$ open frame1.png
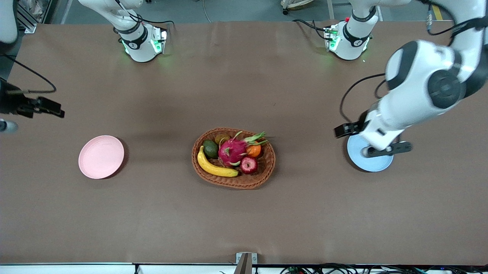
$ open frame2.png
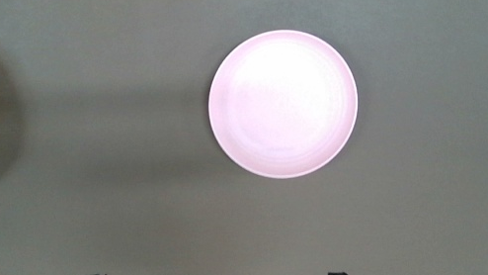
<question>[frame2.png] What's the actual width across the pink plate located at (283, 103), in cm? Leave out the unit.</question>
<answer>20.0</answer>
